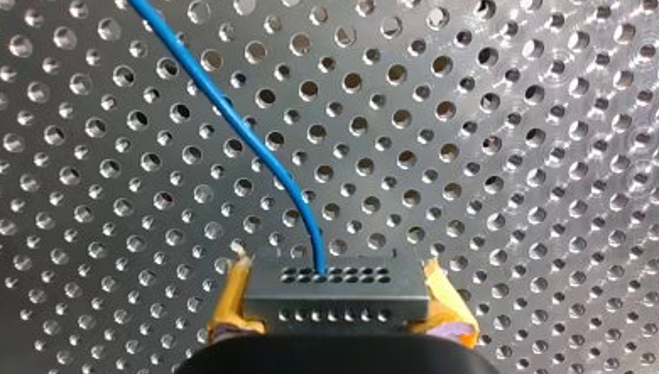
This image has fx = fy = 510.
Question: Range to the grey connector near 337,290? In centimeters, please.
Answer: 11

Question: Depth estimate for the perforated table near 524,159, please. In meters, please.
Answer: 0.25

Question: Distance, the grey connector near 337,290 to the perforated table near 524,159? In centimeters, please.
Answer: 16

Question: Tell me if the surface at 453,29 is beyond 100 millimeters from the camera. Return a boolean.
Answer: True

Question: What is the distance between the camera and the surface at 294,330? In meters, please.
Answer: 0.12

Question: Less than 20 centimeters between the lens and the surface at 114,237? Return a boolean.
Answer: False

